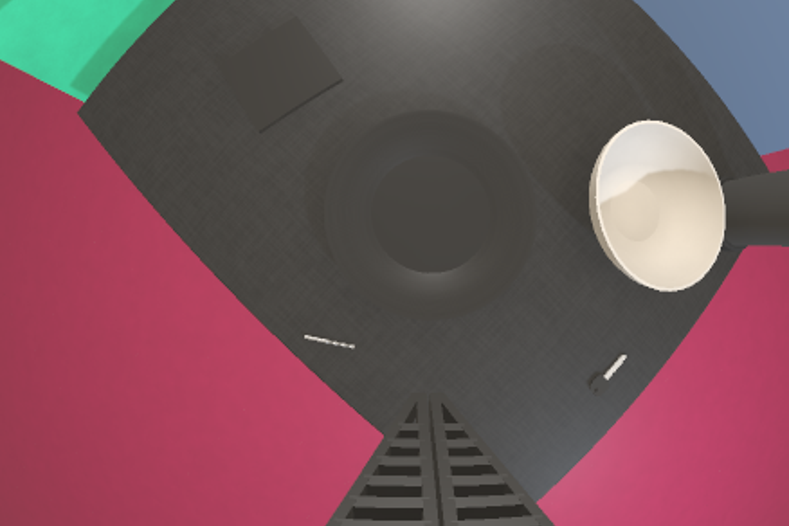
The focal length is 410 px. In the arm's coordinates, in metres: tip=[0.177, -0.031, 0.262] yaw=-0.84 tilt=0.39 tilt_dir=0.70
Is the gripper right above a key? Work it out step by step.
Key: at (602, 380)
Where the gripper would land: (404, 311)
Offset right in the picture ≈ 0.211 m
Offset up in the picture ≈ -0.071 m
Picture right, in the arm's axes = (cos(yaw), sin(yaw)) = (cos(-0.84), sin(-0.84)) = (0.667, -0.745)
Picture up, in the arm's axes = (-sin(yaw), cos(yaw)) = (0.745, 0.667)
Move = offset right · picture right + offset up · picture up = 0.211 · (0.667, -0.745) + (-0.071) · (0.745, 0.667) = (0.088, -0.205) m
New position = tip + move = (0.177, -0.031) + (0.088, -0.205) = (0.265, -0.236) m
Length of the move = √(0.088² + (-0.205)²) = 0.223 m
Lined up (within 0.02 m)? 0.223 ≥ 0.02, so no
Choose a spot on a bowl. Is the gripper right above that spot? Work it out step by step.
Bowl: at (658, 206)
Where the gripper would land: (404, 311)
Offset right in the picture ≈ 0.271 m
Offset up in the picture ≈ 0.117 m
Picture right, in the arm's axes = (cos(yaw), sin(yaw)) = (cos(-0.84), sin(-0.84)) = (0.667, -0.745)
Picture up, in the arm's axes = (-sin(yaw), cos(yaw)) = (0.745, 0.667)
Move = offset right · picture right + offset up · picture up = 0.271 · (0.667, -0.745) + 0.117 · (0.745, 0.667) = (0.268, -0.124) m
New position = tip + move = (0.177, -0.031) + (0.268, -0.124) = (0.445, -0.155) m
Length of the move = √(0.268² + (-0.124)²) = 0.295 m
Lined up (within 0.02 m)? 0.295 ≥ 0.02, so no
